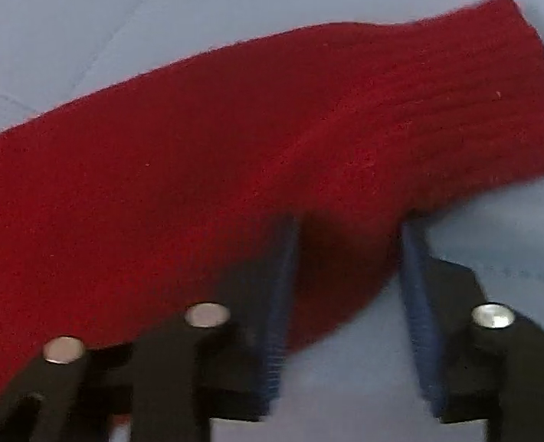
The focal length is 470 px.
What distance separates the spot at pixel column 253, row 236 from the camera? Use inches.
Around 5.0 inches
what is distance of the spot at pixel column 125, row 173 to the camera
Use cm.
Around 14.0 centimeters
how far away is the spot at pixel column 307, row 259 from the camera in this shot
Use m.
Around 0.121 meters
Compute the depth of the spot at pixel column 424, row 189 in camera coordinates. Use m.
Around 0.121 meters
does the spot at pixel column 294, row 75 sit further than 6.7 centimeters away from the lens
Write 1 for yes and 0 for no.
1
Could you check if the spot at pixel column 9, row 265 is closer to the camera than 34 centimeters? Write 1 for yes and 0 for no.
1
